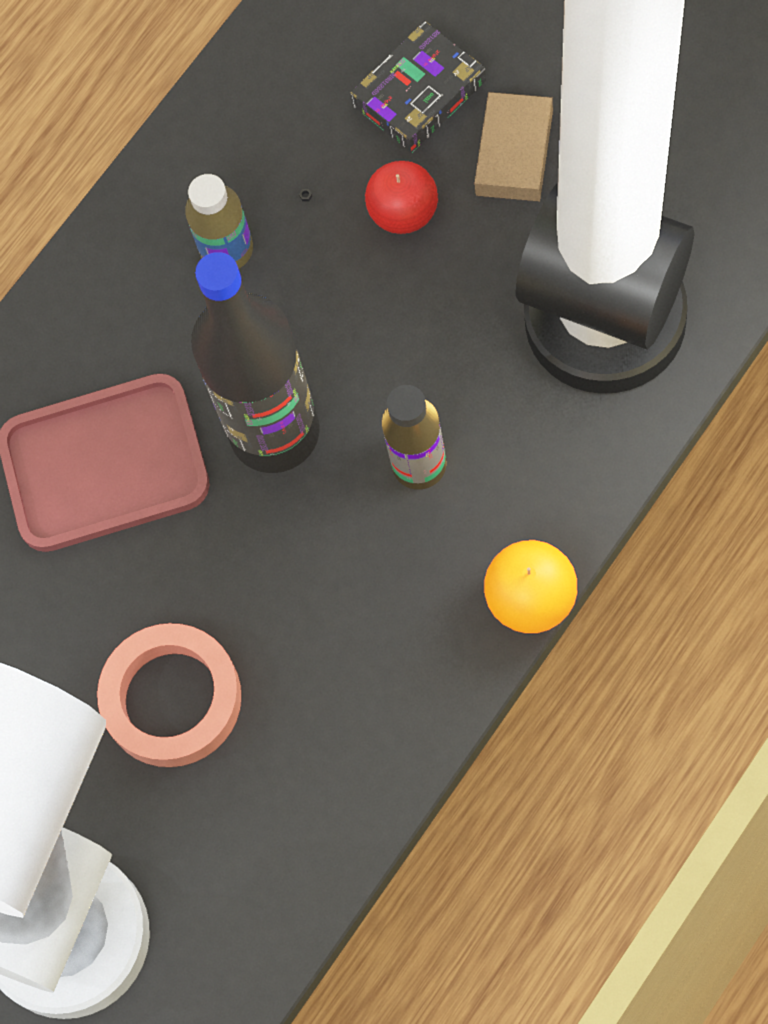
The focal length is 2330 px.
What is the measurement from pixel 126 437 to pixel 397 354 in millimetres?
237

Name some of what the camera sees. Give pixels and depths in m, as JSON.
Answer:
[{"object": "box", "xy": [418, 86], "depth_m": 2.010}, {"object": "bottle", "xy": [413, 438], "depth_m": 1.815}]

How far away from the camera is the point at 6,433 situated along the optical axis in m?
1.95

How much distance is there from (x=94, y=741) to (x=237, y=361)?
616 mm

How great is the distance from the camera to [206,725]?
183.1 centimetres

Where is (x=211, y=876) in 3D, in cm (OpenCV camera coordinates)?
(-13.4, 28.4, 181.4)

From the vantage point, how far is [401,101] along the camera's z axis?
2007mm

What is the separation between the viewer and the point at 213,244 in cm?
194.4

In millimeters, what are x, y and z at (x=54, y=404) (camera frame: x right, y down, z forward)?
(-276, -90, 1953)

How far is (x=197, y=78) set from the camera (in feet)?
6.76

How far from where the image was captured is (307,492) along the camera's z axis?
1.92 meters

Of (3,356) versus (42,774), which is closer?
(42,774)

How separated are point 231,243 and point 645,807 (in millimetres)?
913

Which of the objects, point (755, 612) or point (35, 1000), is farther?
point (755, 612)

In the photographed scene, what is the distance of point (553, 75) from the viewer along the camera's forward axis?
203.0 cm

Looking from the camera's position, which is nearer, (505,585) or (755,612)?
(505,585)

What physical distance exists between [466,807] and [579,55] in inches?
46.94

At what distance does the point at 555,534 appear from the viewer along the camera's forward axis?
1.88m
